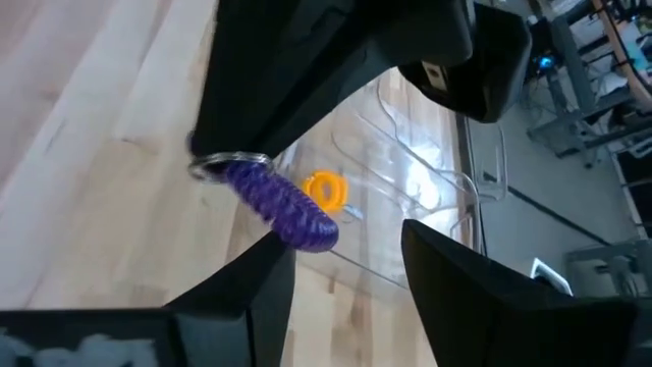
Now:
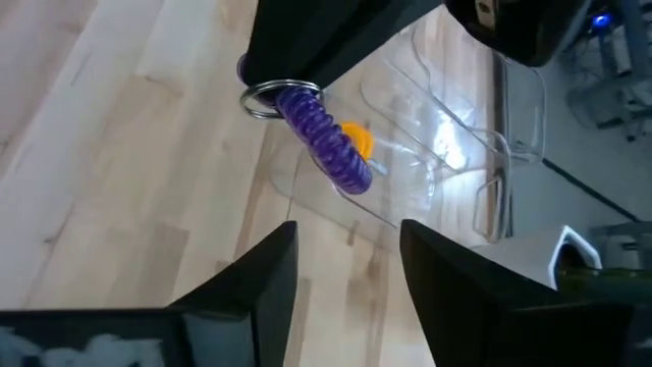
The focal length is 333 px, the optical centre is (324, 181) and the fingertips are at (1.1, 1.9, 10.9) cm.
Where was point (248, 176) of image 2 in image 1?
[226, 231]
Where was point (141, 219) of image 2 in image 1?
[117, 281]
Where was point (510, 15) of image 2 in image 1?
[458, 78]
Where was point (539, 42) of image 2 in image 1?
[487, 102]
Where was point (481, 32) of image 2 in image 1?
[434, 93]
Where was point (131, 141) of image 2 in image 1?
[108, 202]
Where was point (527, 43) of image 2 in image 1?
[478, 101]
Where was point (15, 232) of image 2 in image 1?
out of view
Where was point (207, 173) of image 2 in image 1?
[185, 230]
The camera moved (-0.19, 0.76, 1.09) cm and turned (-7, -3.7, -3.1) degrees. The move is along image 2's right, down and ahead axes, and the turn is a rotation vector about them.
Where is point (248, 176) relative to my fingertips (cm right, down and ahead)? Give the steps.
Match in image 1: (226, 231)
Lens distortion: small
Without the rotation = (226, 231) rotated by (7, 3.7, 3.1) degrees = (248, 185)
Shift in y = 185 - 176 = 9 px, too small to triangulate
Estimated depth ≈ 33.3 cm
Right of the camera = (x - centre x) · depth / focal length = (248 - 324) · 33.3 / 333 = -7.6 cm
Down from the camera = (y - centre y) · depth / focal length = (176 - 181) · 33.3 / 333 = -0.5 cm
From the fingertips = (right, down, depth) - fingertips = (-7.6, -0.5, 33.3) - (1.1, 1.9, 10.9) = (-8.7, -2.4, 22.4) cm
If I closed now, would that point be between the fingertips? no
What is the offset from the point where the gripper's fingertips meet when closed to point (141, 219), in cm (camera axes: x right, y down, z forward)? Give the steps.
Match in image 1: (117, 281)
Lens distortion: small
Without the rotation = (117, 281) rotated by (7, 3.7, 3.1) degrees = (147, 225)
Shift in x = 147 - 141 = 6 px, too small to triangulate
Estimated depth ≈ 27.5 cm
Right of the camera ≈ -15.3 cm
Down from the camera ≈ 3.2 cm
From the fingertips = (right, down, depth) - fingertips = (-15.3, 3.2, 27.5) - (1.1, 1.9, 10.9) = (-16.4, 1.3, 16.6) cm
If I closed now, would that point be between the fingertips? no
